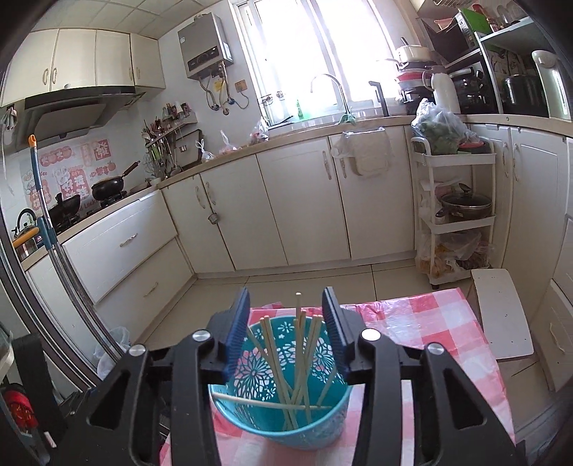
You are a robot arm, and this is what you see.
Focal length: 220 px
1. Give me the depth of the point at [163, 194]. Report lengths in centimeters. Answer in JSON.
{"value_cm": 127.5}
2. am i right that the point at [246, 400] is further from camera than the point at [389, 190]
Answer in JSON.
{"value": false}
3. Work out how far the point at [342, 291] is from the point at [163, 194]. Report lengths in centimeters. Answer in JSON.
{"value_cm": 124.9}
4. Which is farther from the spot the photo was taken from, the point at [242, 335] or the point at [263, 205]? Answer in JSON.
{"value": "point at [263, 205]"}
